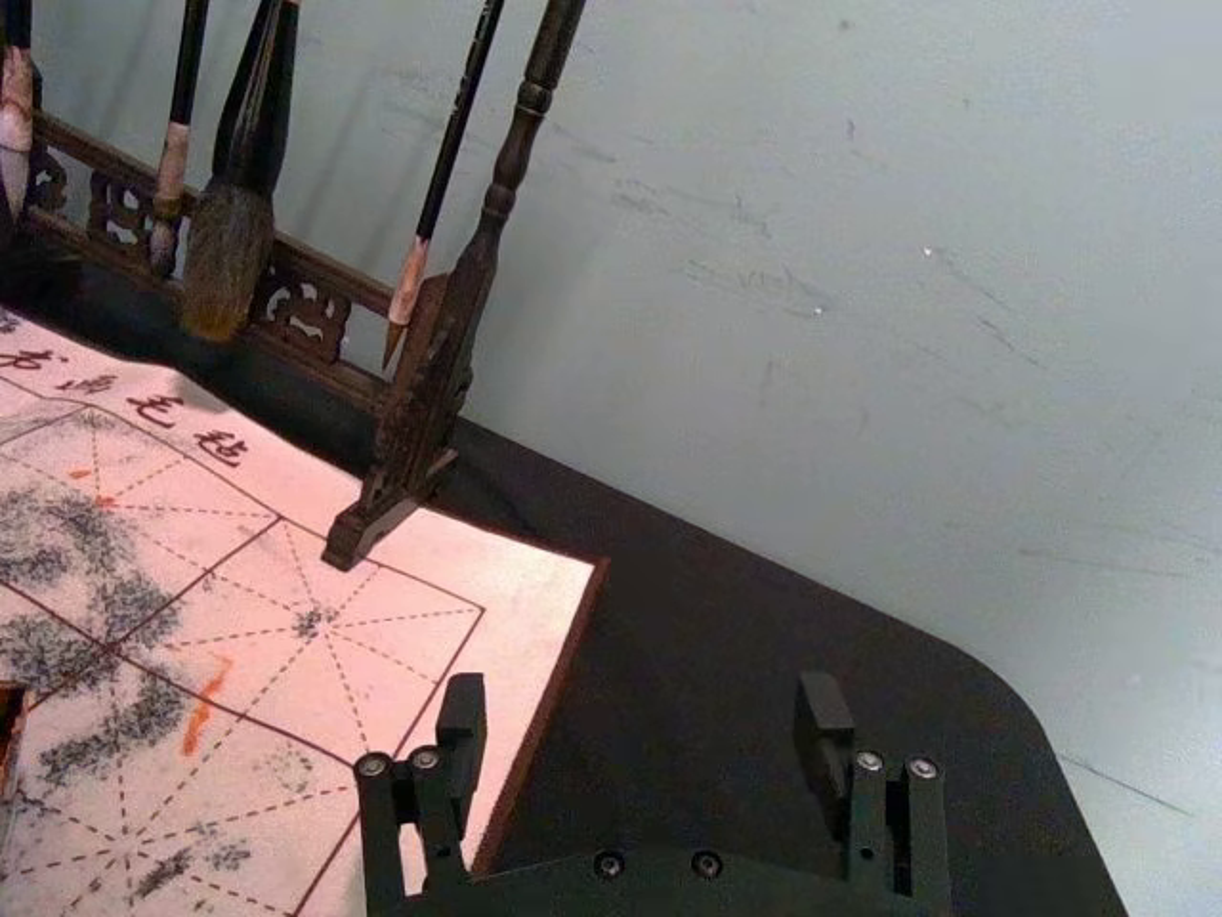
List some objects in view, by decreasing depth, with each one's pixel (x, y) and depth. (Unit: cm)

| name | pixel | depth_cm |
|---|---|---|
| dark wooden brush rack | [86, 197] | 43.4 |
| calligraphy brush | [170, 176] | 32.1 |
| calligraphy brush | [231, 235] | 30.8 |
| white calligraphy practice mat | [207, 690] | 25.1 |

